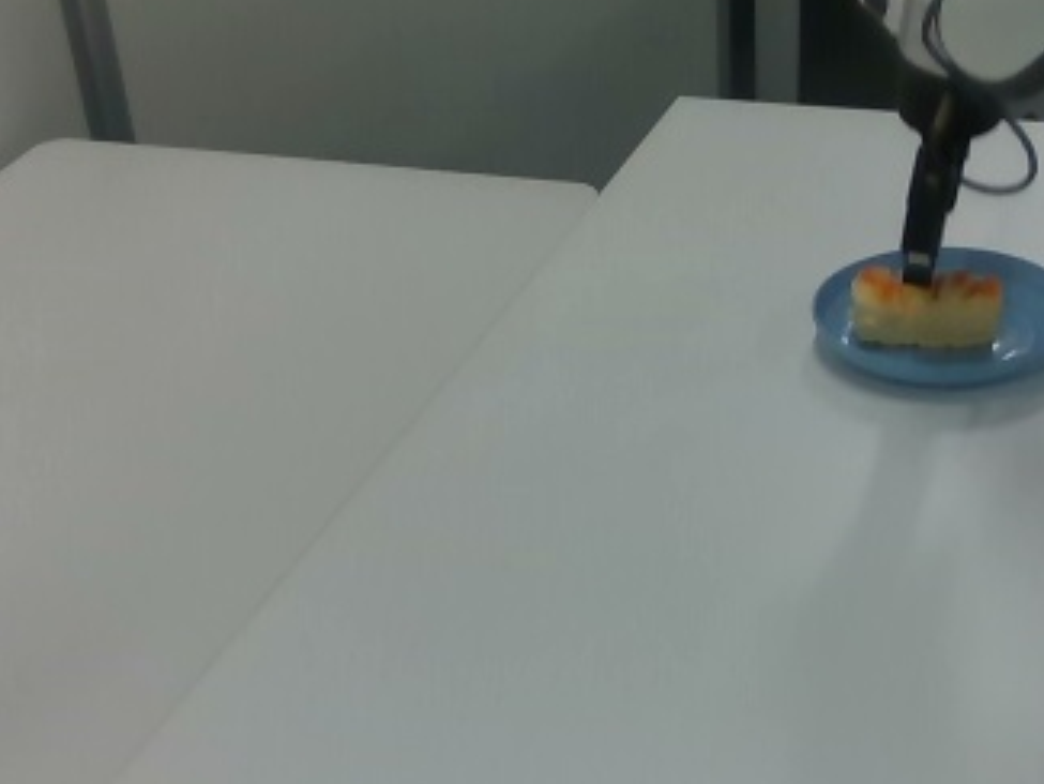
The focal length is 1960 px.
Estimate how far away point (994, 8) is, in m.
1.146
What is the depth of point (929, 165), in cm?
136.5
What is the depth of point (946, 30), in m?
1.178
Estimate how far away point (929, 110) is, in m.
1.343
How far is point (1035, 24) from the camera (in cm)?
113.8
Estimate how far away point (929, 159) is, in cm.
137.0
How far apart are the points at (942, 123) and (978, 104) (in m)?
0.027
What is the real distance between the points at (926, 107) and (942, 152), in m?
0.036
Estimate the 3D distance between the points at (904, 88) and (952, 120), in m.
0.041
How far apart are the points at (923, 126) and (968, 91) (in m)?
0.042
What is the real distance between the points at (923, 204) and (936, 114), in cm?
6.1
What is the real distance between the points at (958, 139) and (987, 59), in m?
0.188
